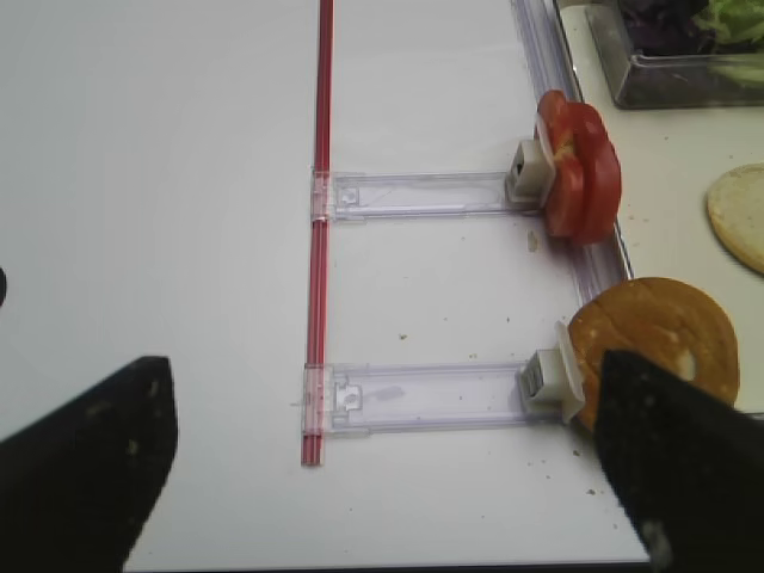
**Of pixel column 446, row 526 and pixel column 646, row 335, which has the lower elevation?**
Pixel column 446, row 526.

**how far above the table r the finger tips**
20.5 cm.

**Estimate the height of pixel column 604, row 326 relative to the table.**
3.8 cm.

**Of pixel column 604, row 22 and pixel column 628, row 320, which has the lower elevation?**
Pixel column 604, row 22.

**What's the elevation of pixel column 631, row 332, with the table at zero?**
4.6 cm.

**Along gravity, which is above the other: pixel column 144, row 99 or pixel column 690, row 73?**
Pixel column 690, row 73.

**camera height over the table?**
32.4 cm.

